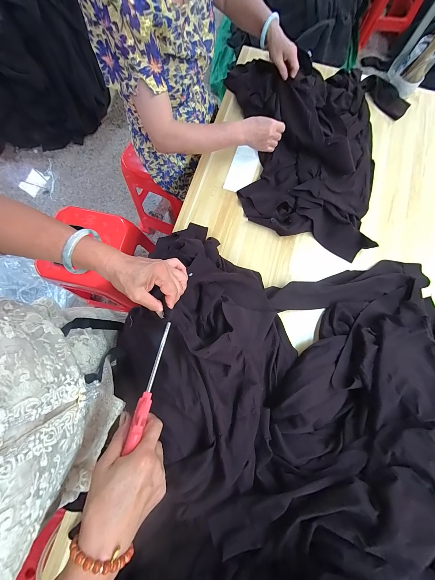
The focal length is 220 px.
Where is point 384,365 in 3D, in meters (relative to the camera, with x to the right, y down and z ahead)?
(0.349, 0.158, 0.450)

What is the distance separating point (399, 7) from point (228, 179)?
2066 mm

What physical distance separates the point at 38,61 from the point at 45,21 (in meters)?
0.21

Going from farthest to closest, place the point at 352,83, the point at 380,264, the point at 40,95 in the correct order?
the point at 40,95, the point at 352,83, the point at 380,264

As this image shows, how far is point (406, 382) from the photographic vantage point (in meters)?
0.43

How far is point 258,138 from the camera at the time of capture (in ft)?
1.80

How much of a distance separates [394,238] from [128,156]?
1028 millimetres

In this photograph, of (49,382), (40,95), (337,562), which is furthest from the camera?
(40,95)

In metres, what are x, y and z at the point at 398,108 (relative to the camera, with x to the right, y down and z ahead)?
(0.570, -0.571, 0.679)

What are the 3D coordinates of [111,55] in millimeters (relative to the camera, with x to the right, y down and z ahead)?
(-219, -485, 444)

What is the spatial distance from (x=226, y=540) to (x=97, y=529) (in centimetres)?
27.1

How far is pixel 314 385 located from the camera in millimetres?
451

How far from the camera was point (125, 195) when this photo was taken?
1.36 m

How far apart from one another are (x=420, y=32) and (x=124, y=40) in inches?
31.28

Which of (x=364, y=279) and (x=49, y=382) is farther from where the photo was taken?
(x=364, y=279)

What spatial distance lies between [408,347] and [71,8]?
2.09 metres

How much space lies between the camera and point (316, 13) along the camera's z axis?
3.866ft

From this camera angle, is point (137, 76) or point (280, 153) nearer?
point (137, 76)

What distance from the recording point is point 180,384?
37.7cm

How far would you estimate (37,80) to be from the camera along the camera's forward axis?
3.955 ft

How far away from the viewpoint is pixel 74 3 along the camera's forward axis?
1.11 metres

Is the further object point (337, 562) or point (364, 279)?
point (364, 279)

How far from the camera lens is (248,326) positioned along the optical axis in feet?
1.47
